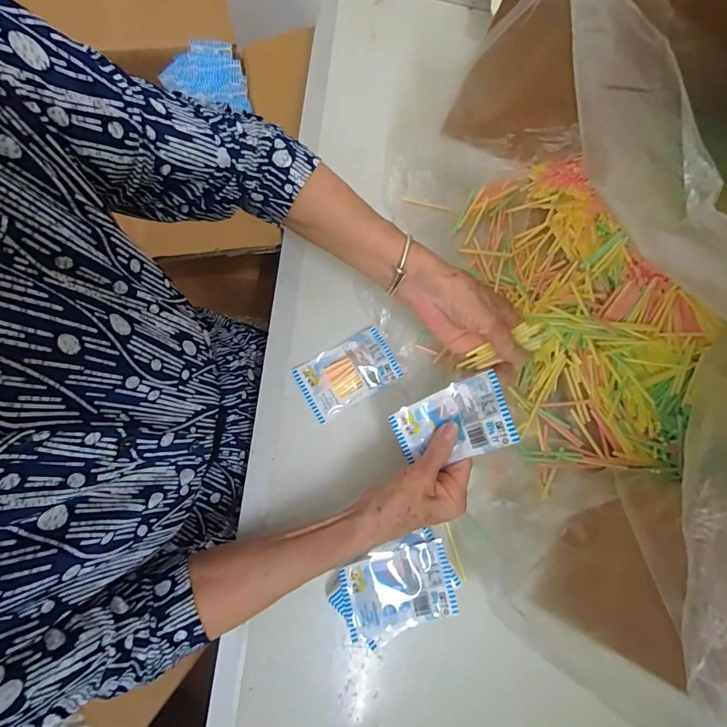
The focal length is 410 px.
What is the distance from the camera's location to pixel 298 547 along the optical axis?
1.136 feet

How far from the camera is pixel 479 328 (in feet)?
1.190

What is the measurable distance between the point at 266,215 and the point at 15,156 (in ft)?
0.727

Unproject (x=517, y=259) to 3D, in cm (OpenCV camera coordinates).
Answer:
(18.8, -12.6, 49.9)

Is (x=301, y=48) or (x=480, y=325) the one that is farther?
(x=301, y=48)

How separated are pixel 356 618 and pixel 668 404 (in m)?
0.380

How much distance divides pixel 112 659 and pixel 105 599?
0.039m

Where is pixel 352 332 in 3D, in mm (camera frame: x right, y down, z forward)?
(-12, -35, 464)

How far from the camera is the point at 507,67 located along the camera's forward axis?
0.373 meters

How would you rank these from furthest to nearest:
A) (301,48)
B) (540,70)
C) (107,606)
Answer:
(301,48)
(540,70)
(107,606)

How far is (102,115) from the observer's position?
0.767 ft

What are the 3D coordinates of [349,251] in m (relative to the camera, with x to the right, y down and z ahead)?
(-0.013, -0.104, 0.380)

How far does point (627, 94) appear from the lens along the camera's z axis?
8.02 inches

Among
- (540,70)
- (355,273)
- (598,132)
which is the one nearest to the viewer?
(598,132)

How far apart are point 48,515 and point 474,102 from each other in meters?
0.505

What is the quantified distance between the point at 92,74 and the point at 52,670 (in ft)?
1.135

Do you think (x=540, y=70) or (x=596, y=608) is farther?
(x=540, y=70)

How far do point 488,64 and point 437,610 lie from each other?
0.510 metres

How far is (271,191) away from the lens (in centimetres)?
36.5

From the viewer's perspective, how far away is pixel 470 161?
50.9 cm

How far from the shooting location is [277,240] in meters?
0.537

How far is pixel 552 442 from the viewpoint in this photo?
0.453m

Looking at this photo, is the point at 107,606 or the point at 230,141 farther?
the point at 230,141
